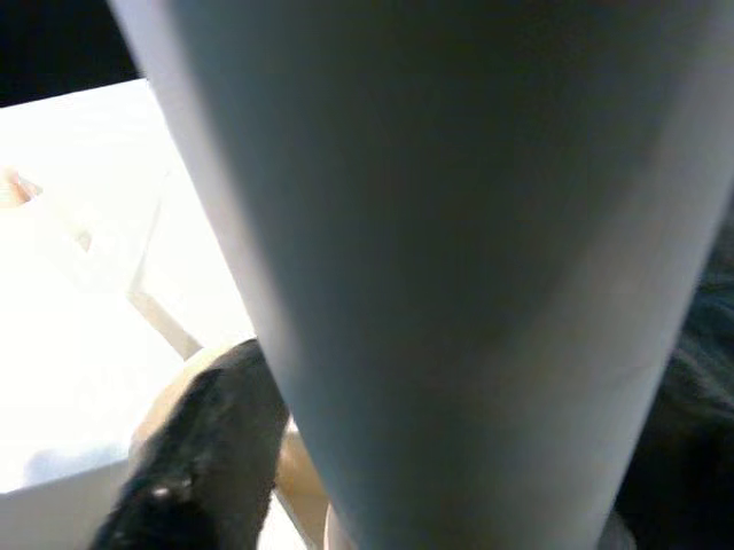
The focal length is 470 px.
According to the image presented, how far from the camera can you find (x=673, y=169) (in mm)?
47

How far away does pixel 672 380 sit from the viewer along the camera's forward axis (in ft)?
0.200

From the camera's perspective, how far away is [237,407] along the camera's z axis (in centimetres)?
6.8

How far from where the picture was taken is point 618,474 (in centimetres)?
6.3

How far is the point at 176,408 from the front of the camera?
0.066 m

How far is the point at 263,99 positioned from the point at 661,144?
0.038 meters

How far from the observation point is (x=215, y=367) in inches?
2.92

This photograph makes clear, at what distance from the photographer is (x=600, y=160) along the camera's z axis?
0.043 meters

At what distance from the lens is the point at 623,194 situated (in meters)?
0.045

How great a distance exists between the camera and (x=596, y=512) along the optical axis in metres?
0.063

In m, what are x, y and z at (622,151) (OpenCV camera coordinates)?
(0.024, -0.011, 0.043)

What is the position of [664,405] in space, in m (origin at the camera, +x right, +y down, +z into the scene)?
(0.039, 0.018, 0.060)

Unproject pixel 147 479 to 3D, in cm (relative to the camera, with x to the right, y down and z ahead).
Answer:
(-2.7, 2.6, 5.7)
